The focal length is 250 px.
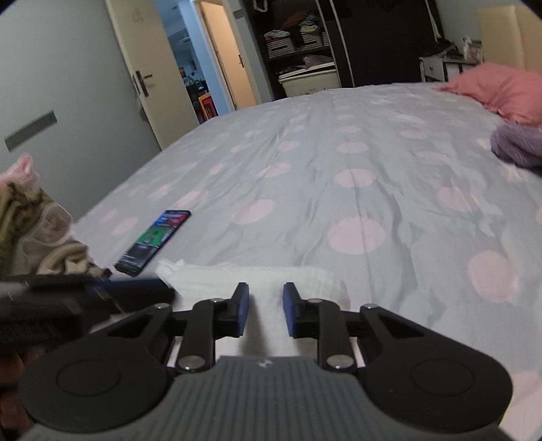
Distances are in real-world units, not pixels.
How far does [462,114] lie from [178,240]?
0.831m

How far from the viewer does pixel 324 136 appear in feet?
1.985

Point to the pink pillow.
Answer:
[501, 92]

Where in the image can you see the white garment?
(271, 275)

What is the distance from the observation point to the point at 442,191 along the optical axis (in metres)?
0.306

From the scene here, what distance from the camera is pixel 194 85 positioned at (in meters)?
3.435

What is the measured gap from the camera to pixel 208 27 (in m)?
2.742

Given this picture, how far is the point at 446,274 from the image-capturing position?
8.09 inches

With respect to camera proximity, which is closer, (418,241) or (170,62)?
(418,241)

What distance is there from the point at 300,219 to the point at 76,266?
1.110 feet

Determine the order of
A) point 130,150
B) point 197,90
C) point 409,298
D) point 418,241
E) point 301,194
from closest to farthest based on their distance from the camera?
1. point 409,298
2. point 418,241
3. point 301,194
4. point 130,150
5. point 197,90

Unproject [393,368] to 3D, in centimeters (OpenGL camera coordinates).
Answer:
(3.1, -3.5, -5.2)

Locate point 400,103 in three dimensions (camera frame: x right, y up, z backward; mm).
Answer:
(462, 446, -739)

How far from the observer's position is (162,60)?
1.901 meters

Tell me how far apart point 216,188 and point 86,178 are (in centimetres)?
146.8

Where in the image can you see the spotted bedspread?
(356, 190)

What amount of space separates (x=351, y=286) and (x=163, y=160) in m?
0.910

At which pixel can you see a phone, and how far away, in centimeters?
(154, 237), 40.7 centimeters

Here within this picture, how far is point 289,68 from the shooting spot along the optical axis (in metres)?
2.115

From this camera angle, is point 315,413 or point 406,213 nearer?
point 315,413

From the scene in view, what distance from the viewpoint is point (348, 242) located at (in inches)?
11.29
